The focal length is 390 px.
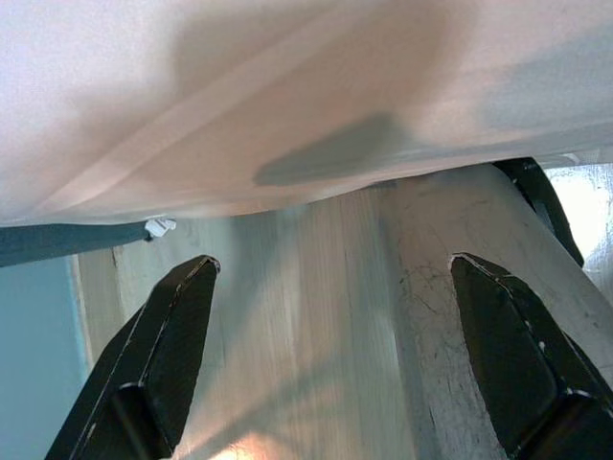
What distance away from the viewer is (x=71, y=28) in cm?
8.1

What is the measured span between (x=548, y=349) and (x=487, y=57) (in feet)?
0.213

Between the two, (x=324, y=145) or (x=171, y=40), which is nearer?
(x=171, y=40)

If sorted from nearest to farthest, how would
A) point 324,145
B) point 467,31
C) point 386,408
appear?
point 467,31 < point 324,145 < point 386,408

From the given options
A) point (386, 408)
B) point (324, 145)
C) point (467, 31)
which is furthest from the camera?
point (386, 408)

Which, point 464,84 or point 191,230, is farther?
point 191,230

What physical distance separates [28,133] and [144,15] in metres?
0.060

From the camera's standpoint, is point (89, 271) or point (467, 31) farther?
point (89, 271)

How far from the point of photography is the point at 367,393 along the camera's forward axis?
515mm

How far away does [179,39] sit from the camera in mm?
82

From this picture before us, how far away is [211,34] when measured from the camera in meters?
0.080

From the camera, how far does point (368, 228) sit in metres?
0.502

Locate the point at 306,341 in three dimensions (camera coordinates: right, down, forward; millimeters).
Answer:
(-6, 156, 543)

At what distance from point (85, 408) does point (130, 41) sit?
72 millimetres

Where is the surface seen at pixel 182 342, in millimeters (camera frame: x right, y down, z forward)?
(-27, 24, 83)

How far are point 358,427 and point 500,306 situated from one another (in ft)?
1.657

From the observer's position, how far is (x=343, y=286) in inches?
20.33

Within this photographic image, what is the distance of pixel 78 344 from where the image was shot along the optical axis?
1.788 ft

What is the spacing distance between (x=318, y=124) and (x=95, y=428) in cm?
9.5

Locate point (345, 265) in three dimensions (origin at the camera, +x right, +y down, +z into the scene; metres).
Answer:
(0.046, 0.048, 0.513)

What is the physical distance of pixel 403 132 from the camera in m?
0.135

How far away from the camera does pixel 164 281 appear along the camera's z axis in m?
0.089

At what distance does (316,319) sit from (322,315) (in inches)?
0.41
